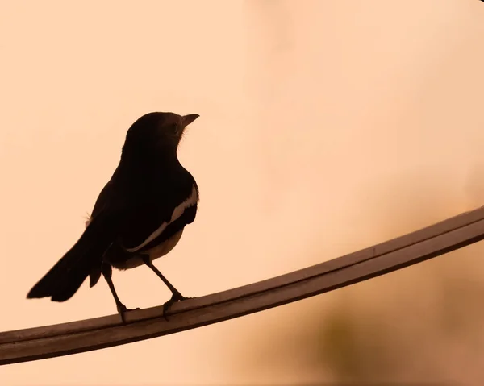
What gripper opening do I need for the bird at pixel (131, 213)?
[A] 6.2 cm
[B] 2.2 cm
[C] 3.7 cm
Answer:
[A]
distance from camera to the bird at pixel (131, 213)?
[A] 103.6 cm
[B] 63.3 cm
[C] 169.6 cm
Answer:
[B]
